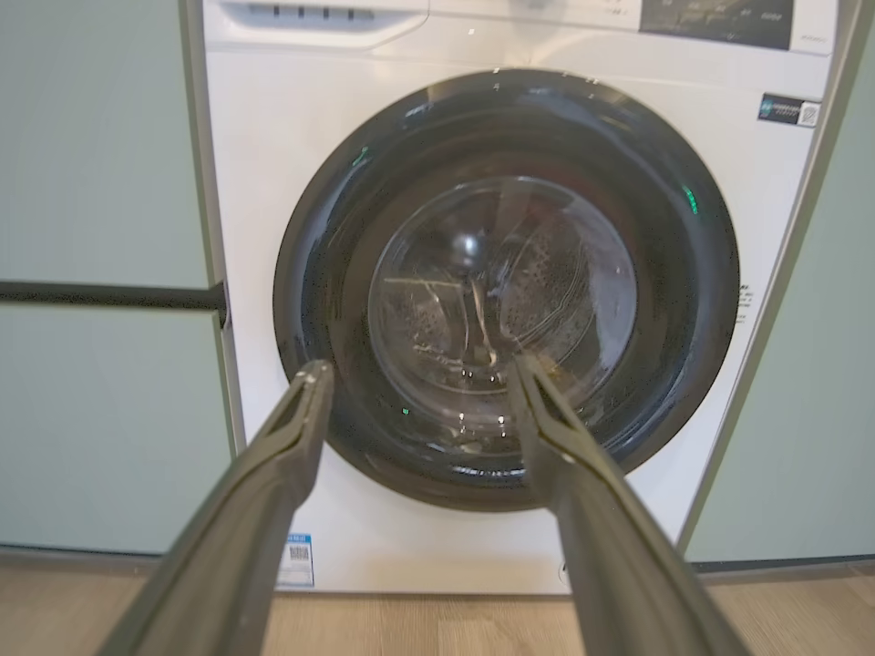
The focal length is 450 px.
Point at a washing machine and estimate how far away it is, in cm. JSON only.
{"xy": [509, 165], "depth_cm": 44.6}
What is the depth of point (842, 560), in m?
0.720
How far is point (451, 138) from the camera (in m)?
0.418
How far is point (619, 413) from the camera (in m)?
0.529
